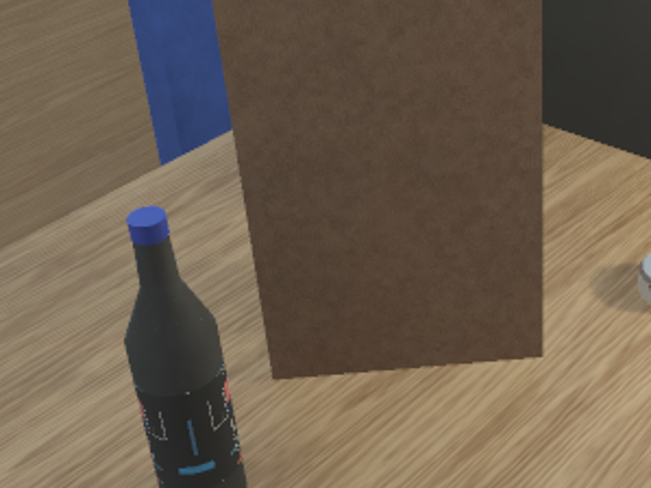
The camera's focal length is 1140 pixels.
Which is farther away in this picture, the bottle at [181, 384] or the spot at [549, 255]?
The spot at [549, 255]

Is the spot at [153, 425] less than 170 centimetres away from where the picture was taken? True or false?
True

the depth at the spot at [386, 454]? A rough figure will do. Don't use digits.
One hundred ten centimetres

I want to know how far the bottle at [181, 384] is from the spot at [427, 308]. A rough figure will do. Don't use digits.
Twenty-nine centimetres

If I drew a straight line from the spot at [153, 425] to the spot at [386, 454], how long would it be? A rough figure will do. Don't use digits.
Twenty-three centimetres

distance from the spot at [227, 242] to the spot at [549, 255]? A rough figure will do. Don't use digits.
Thirty-nine centimetres

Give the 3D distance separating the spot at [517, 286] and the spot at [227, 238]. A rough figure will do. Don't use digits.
Forty-three centimetres

